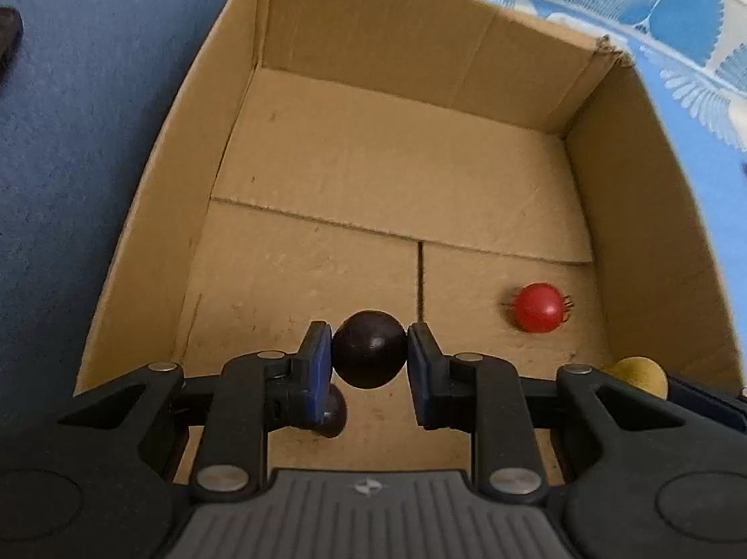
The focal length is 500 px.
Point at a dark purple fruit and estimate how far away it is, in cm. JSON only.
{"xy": [370, 348], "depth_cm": 13.7}
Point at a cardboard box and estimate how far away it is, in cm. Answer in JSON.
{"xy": [647, 182], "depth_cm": 29.0}
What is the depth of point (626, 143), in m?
0.318
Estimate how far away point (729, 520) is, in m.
0.042
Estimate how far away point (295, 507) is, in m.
0.055
